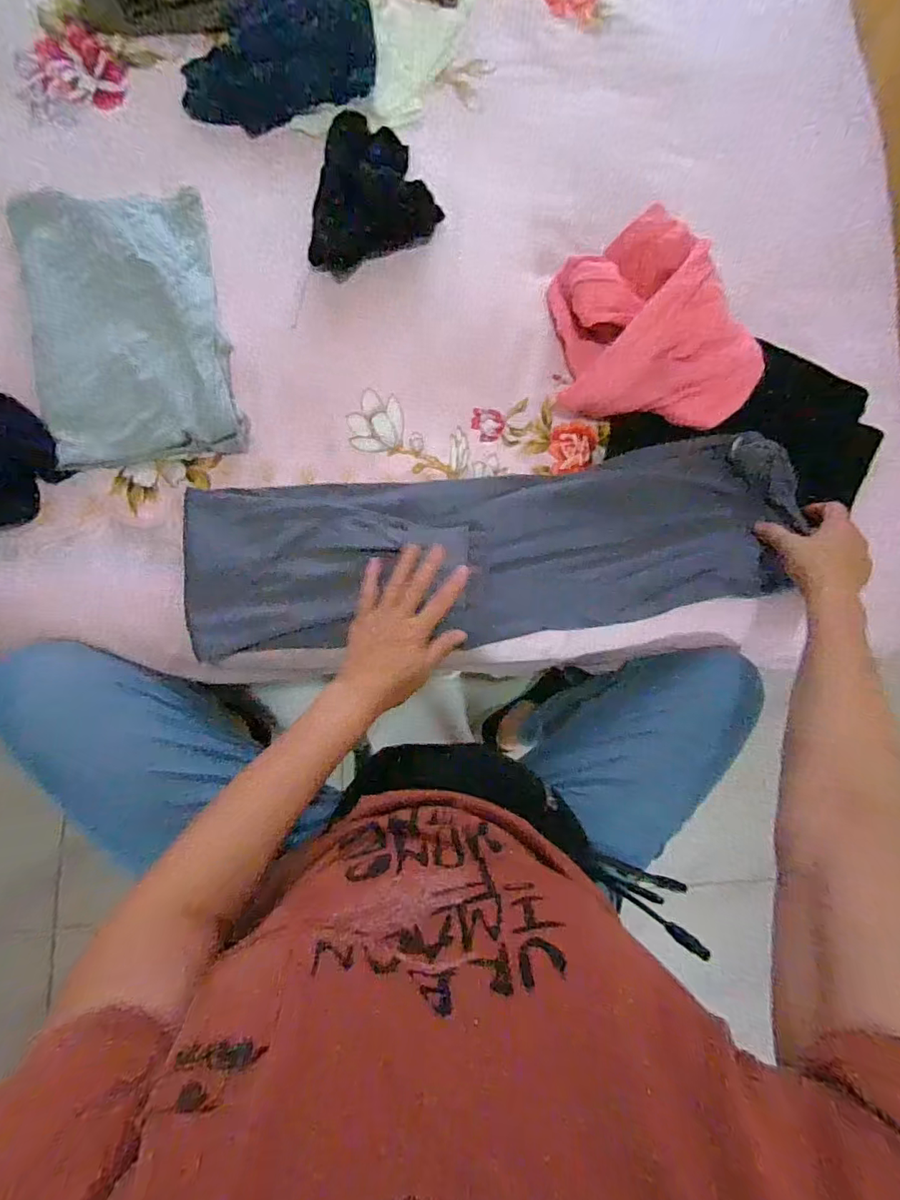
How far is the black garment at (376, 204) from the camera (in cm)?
62.6
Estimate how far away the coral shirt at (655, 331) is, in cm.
61.0
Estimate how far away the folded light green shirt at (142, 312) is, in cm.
56.5
